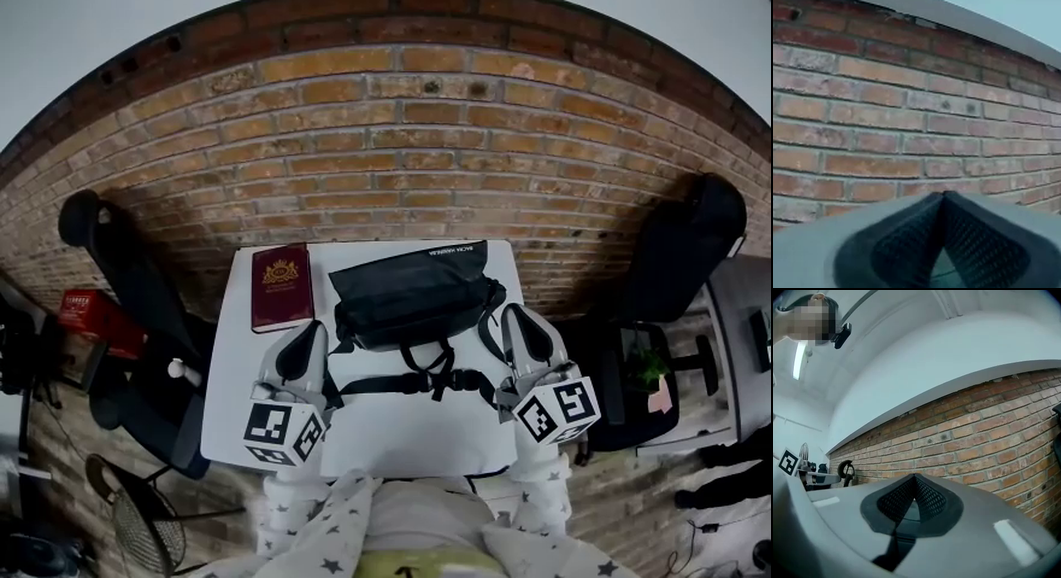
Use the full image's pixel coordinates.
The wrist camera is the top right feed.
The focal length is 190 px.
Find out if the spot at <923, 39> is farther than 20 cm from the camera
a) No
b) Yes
b) Yes

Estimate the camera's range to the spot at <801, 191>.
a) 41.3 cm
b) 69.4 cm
a) 41.3 cm

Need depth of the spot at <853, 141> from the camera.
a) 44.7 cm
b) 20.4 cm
a) 44.7 cm

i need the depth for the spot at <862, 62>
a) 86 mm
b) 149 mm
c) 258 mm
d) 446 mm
d) 446 mm

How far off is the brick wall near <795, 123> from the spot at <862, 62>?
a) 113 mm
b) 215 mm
b) 215 mm

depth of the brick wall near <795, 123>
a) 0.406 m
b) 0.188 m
a) 0.406 m

